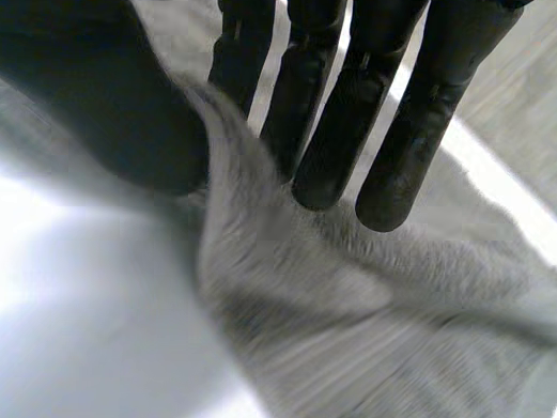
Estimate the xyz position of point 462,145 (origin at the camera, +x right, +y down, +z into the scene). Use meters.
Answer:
(0.253, -0.087, 0.598)

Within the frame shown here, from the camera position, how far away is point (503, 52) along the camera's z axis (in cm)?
61.5

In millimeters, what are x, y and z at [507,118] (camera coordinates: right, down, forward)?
(325, -129, 620)

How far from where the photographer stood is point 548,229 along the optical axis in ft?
1.779

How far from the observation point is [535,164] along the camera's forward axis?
602 millimetres

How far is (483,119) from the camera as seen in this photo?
0.640m

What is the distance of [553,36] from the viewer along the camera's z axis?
576 millimetres

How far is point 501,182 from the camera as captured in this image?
0.582 metres

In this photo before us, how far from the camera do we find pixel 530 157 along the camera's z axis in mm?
604

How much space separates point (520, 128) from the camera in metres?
0.610

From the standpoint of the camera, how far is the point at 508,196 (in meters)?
0.557

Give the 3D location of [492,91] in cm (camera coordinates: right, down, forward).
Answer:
(30.8, -17.0, 62.9)
